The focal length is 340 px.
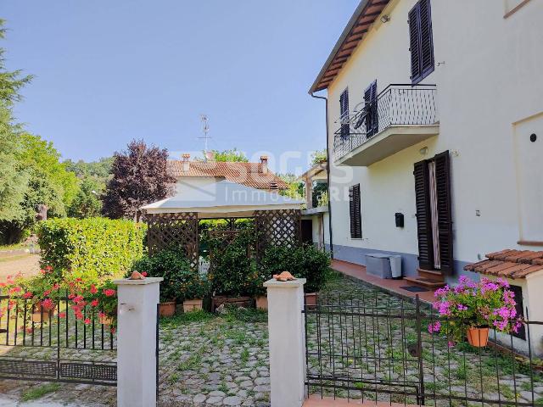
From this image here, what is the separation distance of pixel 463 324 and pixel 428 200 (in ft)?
16.9

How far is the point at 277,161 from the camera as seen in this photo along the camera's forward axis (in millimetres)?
18312

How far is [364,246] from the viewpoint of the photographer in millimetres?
12070

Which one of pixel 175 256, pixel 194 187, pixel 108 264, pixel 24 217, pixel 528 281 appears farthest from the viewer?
pixel 24 217

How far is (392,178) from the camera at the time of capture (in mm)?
9898

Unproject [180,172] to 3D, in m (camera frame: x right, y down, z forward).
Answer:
(-8.39, -2.85, 31.64)

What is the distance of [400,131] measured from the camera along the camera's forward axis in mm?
7641

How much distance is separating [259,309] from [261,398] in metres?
3.48

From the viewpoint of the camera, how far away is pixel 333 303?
7117mm

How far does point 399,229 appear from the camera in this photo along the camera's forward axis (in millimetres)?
9578

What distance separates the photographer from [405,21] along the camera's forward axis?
8766 millimetres

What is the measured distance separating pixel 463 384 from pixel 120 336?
3521mm

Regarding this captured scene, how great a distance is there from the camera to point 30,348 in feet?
16.7

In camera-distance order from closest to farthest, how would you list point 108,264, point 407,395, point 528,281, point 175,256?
point 407,395
point 528,281
point 175,256
point 108,264

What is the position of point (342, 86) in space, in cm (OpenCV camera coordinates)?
(279, -459, 1353)

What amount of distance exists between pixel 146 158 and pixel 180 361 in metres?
20.3

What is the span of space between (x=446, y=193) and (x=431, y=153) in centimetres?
117

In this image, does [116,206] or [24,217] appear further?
[24,217]

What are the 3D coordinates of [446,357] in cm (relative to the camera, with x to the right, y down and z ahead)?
(219, 192, 429)

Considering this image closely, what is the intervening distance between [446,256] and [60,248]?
9.90 meters

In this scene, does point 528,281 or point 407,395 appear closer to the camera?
point 407,395

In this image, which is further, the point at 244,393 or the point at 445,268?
the point at 445,268

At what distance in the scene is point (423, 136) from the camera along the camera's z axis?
7848mm
